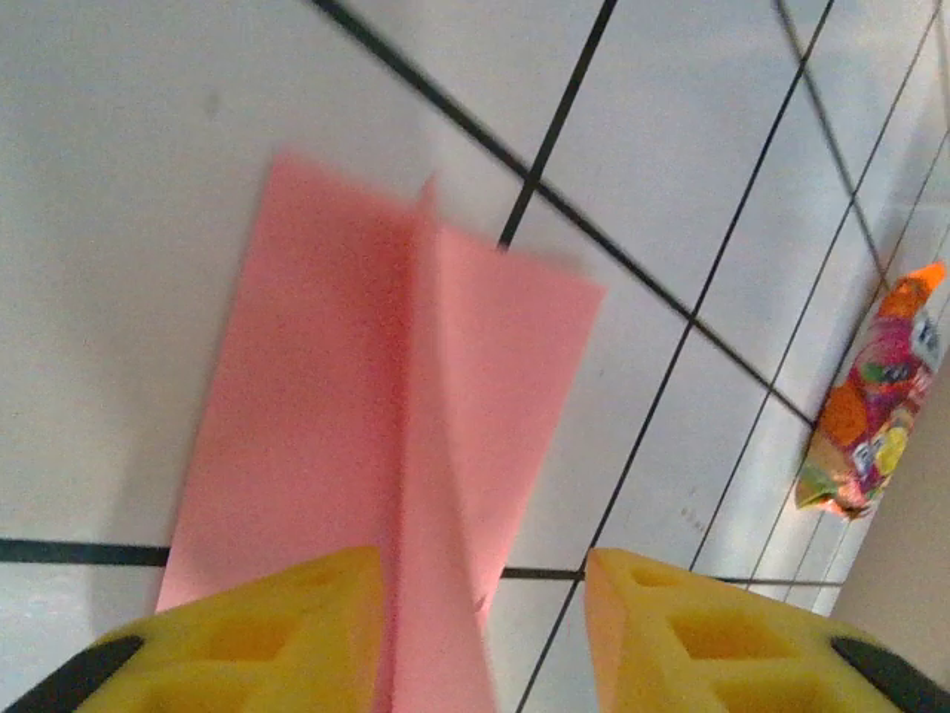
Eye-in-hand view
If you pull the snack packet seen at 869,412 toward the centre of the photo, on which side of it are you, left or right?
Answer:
left
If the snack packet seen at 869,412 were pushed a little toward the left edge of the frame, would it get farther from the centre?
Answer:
no
